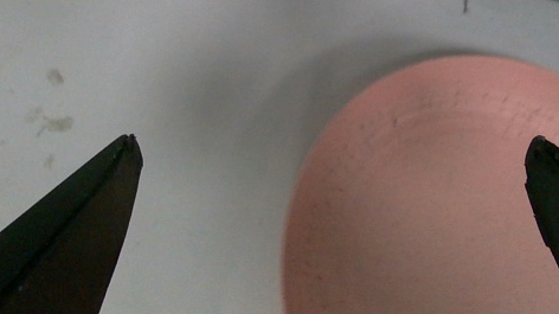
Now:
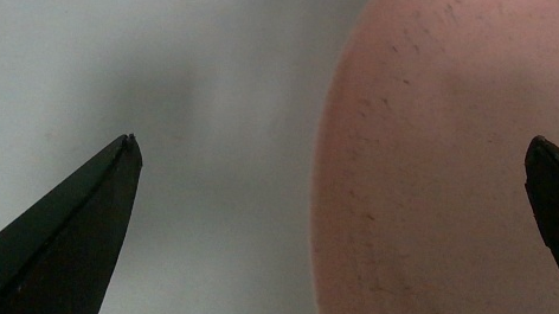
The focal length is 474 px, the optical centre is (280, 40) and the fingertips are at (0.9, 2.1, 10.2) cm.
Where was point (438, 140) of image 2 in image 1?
[360, 226]
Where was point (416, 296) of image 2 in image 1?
out of view
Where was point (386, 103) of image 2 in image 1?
[328, 204]
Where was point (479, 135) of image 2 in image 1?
[386, 222]
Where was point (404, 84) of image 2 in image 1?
[339, 191]
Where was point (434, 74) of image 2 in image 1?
[357, 183]
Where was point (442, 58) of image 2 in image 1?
[362, 173]
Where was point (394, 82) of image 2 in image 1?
[333, 190]
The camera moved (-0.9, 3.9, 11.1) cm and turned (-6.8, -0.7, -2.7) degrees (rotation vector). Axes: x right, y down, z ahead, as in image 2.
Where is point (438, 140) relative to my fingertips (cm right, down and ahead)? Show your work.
Match in image 1: (360, 226)
Lens distortion: small
With the camera's turn undone = (360, 226) rotated by (6.8, 0.7, 2.7) degrees = (356, 168)
Disparity in x = 356 - 438 = -82 px
Pixels from centre = 356 - 280 = 76 px
Depth = (focal length × move right - pixels from centre × move ahead) / disparity = (474 × (-0.9) - 76 × 11.1) / (-82) = (-426.6 - 843.6) / (-82) = -1270.2 / (-82) = 15.5 cm
Right of the camera = (x - centre x) × depth / focal length = (438 - 280) × 15.5 / 474 = 5.2 cm
Down from the camera = (y - centre y) × depth / focal length = (140 - 40) × 15.5 / 474 = 3.3 cm
From the fingertips = (right, down, depth) - fingertips = (5.2, 3.3, 15.5) - (0.9, 2.1, 10.2) = (4.3, 1.2, 5.3) cm
Would closing now pinch that exact spot? no
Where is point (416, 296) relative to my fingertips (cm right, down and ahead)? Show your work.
Match in image 1: out of view, so can't triangulate
Depth ≈ 14.0 cm
Right of the camera = (x - centre x) × depth / focal length = (416 - 280) × 14.0 / 474 = 4.0 cm
Down from the camera = (y - centre y) × depth / focal length = (296 - 40) × 14.0 / 474 = 7.6 cm
From the fingertips = (right, down, depth) - fingertips = (4.0, 7.6, 14.0) - (0.9, 2.1, 10.2) = (3.1, 5.5, 3.8) cm
Would closing now pinch that exact spot? no
